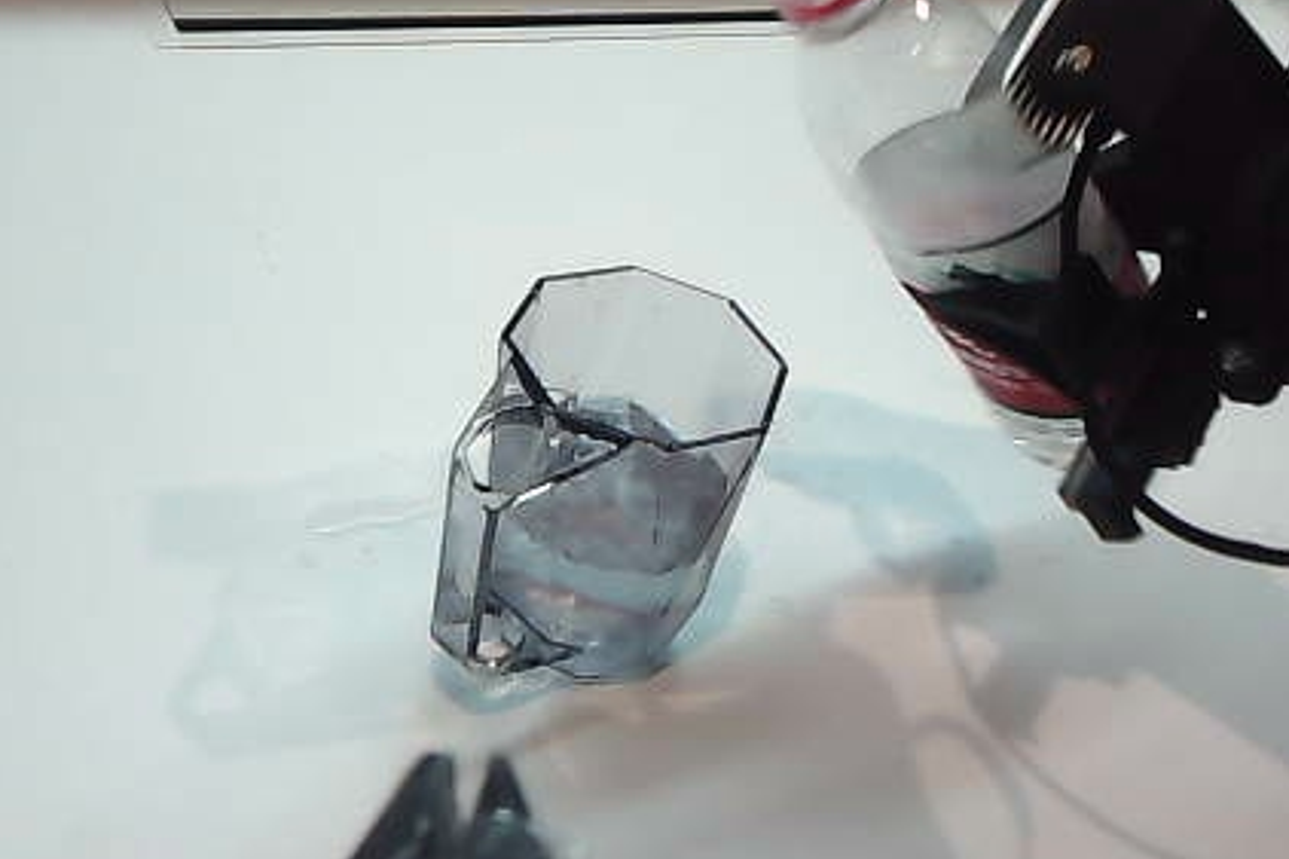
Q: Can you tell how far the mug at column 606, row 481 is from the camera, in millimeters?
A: 354mm
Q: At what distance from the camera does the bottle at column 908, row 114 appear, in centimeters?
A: 36.1cm
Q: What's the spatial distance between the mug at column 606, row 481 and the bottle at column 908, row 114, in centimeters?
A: 12.3cm
